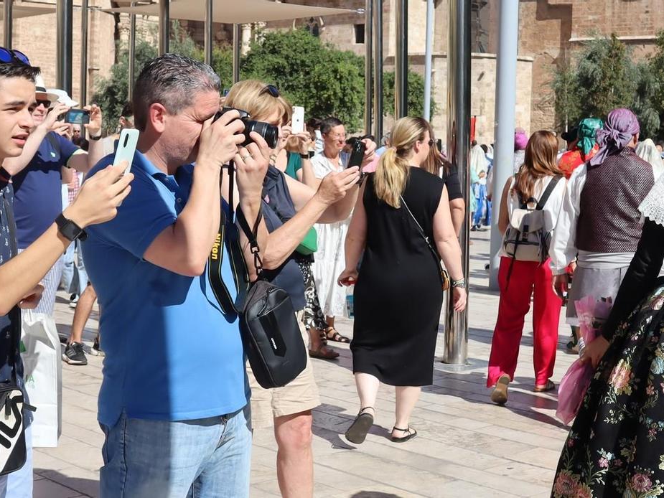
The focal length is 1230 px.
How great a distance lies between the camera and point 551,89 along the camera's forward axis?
58.6m

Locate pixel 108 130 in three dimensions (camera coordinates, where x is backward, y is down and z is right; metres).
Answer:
(-40.59, -3.90, -7.32)

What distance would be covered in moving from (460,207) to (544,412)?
4.20 ft

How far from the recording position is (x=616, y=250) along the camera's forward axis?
6835 mm

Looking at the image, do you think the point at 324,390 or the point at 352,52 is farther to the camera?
the point at 352,52

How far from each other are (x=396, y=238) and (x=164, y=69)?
3.18m

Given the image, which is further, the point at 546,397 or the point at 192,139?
the point at 546,397

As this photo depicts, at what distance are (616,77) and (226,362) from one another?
50.7 m

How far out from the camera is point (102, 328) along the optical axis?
305cm

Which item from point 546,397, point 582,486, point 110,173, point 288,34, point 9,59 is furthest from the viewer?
point 288,34

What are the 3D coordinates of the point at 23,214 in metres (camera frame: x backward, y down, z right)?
(-4.87, -0.14, -1.21)

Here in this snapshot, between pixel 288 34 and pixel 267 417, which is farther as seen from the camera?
pixel 288 34

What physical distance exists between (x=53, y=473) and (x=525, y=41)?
59677 mm

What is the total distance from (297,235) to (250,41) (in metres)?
48.5

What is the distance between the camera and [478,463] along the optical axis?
579 centimetres

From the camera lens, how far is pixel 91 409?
6805mm

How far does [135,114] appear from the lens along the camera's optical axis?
3.05 meters

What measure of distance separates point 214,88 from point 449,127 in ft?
18.1

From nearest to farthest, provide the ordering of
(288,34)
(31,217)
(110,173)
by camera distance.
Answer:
(110,173)
(31,217)
(288,34)

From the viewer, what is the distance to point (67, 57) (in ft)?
18.1

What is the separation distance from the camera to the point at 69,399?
7066 millimetres

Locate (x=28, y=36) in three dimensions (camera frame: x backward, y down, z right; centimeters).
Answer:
(-4170, -716, -1021)

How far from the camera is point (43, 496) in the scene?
5.08 metres
